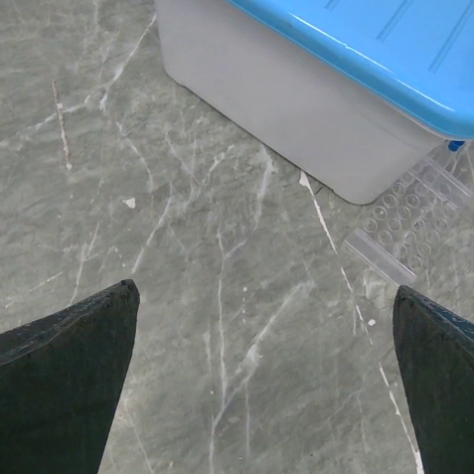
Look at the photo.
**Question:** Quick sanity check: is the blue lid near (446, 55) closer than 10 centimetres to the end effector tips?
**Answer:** no

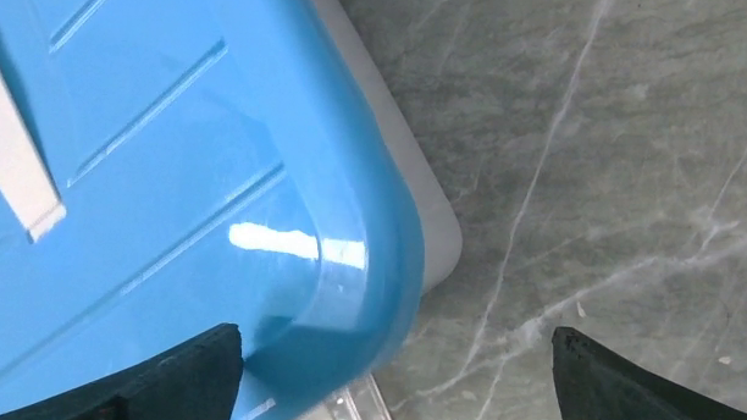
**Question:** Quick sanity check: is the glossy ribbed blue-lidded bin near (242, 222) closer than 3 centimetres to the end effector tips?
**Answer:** no

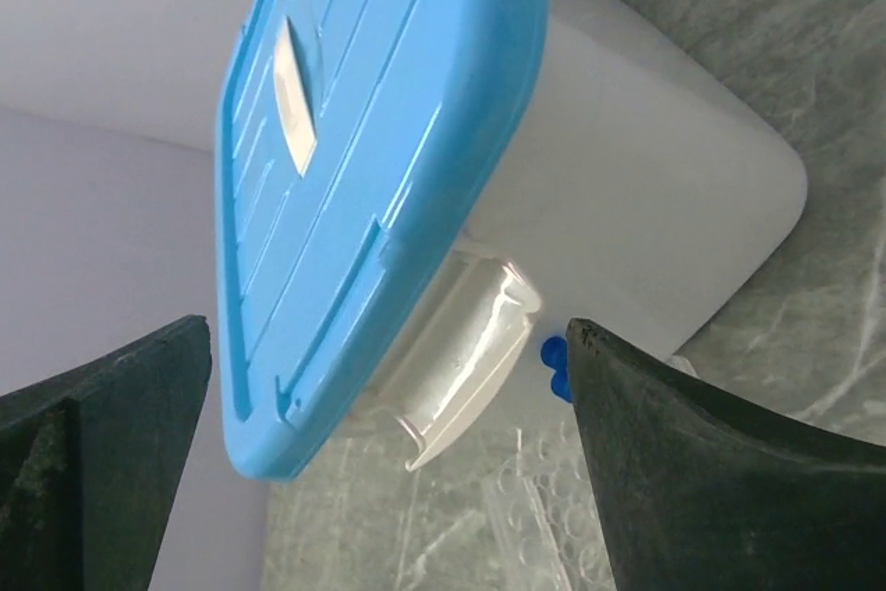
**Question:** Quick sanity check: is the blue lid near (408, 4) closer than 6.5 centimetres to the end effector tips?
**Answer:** no

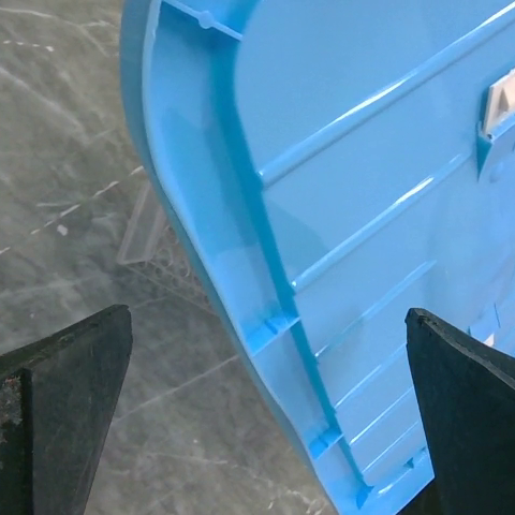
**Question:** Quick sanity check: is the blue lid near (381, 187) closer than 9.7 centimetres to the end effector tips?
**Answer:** yes

